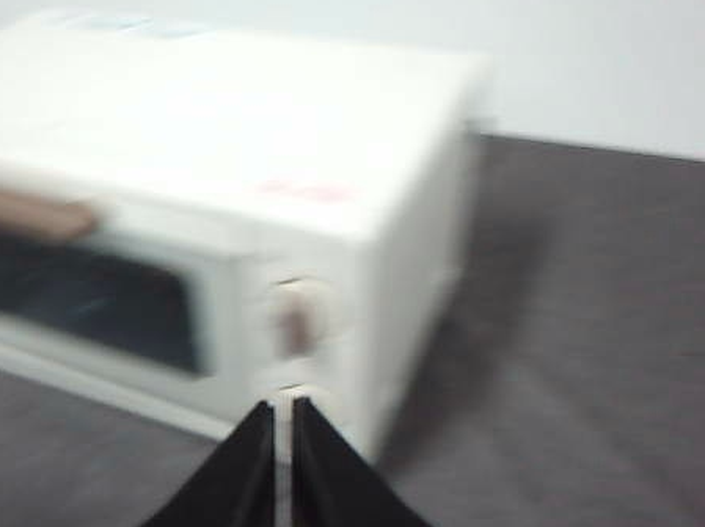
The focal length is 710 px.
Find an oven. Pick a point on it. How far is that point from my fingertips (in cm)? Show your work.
Where the fingertips would meet: at (285, 423), depth ≈ 12.3 cm
Oven: at (157, 225), depth ≈ 36.3 cm
Forward = object depth - fingertip depth = 36.3 - 12.3 = 24.0 cm
Right of the fingertips ≈ -6.4 cm
Down from the fingertips ≈ -4.4 cm
Distance = √(forward² + right² + down²) = √(24.0² + (-6.4)² + (-4.4)²) = 25.2 cm
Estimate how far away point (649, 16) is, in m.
0.655
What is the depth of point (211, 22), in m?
0.807
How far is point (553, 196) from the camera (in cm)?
68.1
